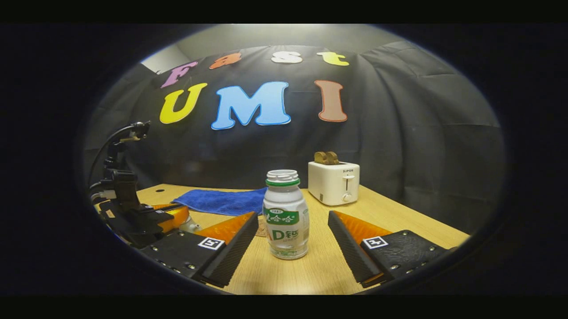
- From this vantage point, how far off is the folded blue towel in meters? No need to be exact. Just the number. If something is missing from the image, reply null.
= 0.37
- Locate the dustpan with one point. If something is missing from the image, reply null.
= null
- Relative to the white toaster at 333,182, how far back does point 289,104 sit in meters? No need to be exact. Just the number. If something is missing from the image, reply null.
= 0.14
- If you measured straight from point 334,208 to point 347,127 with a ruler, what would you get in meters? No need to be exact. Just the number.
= 0.43
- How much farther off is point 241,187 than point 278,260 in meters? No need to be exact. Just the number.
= 0.44
